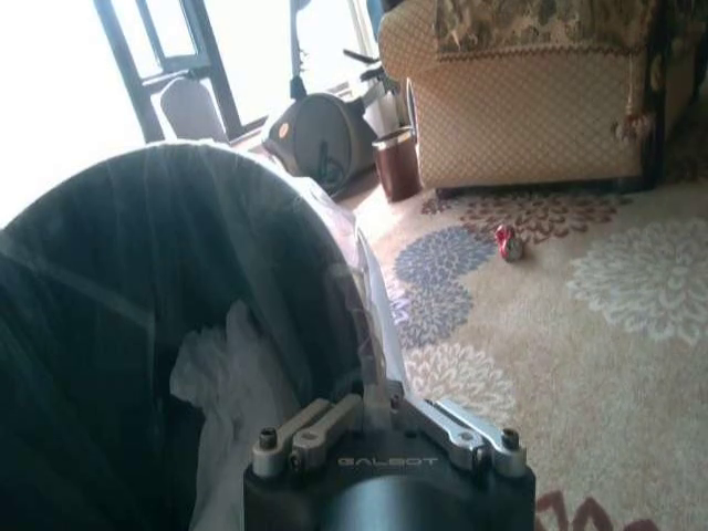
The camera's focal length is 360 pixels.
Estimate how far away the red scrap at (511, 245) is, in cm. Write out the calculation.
True size ≈ 10.7 cm
Opposite edges: (504, 225), (516, 260)
Size in pixels = √((516 - 504)² + (260 - 225)²) = 37 px
Depth = focal length · true size / size in pixels = 360 · 10.7 / 37 = 104.1 cm
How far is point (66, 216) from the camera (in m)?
0.184
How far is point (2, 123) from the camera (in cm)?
204.9
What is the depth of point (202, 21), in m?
2.691
